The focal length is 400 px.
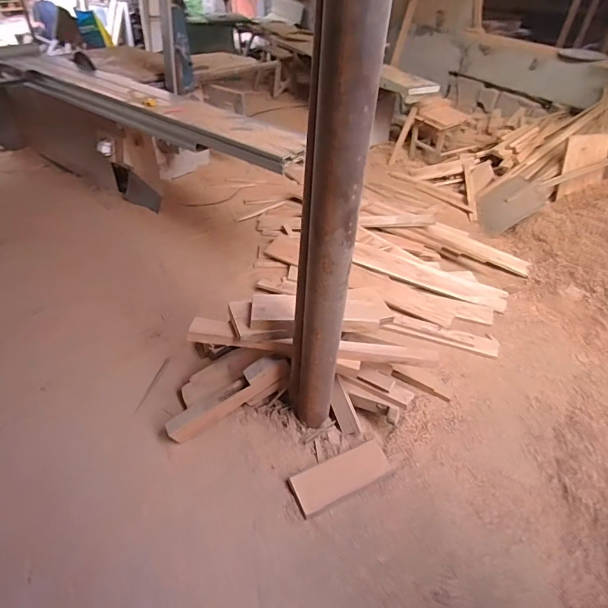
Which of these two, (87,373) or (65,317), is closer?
(87,373)

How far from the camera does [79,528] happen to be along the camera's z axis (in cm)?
145.7

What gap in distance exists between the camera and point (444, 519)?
4.894 feet

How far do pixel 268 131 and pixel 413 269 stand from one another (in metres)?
1.169

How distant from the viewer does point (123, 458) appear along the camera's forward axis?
5.360 ft

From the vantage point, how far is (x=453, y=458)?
168.1 cm

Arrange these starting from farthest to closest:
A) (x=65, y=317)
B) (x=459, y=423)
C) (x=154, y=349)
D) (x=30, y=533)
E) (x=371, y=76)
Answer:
1. (x=65, y=317)
2. (x=154, y=349)
3. (x=459, y=423)
4. (x=30, y=533)
5. (x=371, y=76)

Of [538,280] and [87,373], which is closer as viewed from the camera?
[87,373]

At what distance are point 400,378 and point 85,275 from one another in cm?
203.3

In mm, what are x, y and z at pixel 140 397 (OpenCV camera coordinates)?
(-740, 425, 1835)

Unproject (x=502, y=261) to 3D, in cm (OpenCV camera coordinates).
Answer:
(127.0, -27.4, 258.5)

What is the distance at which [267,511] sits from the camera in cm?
150.0

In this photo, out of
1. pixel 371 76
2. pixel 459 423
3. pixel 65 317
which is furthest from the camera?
pixel 65 317

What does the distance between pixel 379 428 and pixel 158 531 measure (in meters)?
0.953

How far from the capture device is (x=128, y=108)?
249.5cm

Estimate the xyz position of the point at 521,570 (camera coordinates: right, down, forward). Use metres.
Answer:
(0.735, 0.900, 1.365)

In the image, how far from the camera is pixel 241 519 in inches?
58.41

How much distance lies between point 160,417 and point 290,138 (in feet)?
4.817

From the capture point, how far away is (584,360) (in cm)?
199.6

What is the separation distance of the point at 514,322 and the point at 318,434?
1.326m

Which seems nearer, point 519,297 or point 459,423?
point 459,423

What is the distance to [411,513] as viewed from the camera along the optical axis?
152.2cm

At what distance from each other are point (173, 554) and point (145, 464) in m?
0.360
